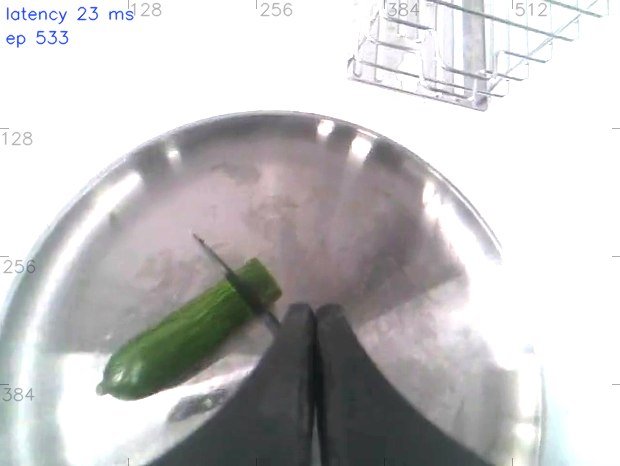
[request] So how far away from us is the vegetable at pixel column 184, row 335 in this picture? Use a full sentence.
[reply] The camera depth at the vegetable at pixel column 184, row 335 is 20.0 centimetres.
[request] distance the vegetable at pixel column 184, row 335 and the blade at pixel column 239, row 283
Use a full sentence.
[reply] The segment joining the vegetable at pixel column 184, row 335 and the blade at pixel column 239, row 283 has a length of 3.6 centimetres.
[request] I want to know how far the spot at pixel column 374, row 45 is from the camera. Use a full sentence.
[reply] Looking through the camera, the spot at pixel column 374, row 45 is about 33.3 centimetres away.
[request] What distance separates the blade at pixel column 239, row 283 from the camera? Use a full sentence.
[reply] The camera is separated from the blade at pixel column 239, row 283 by 22.6 centimetres.
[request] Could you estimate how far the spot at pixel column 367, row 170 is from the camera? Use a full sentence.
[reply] From the viewpoint of this photo, the spot at pixel column 367, row 170 is 28.0 centimetres away.
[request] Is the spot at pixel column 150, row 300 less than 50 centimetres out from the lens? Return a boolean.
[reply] true
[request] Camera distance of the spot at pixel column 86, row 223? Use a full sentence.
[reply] In this image, the depth of the spot at pixel column 86, row 223 is roughly 23.0 centimetres.
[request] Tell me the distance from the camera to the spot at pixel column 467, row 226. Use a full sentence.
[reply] The spot at pixel column 467, row 226 appears at a camera distance of 28.2 centimetres.
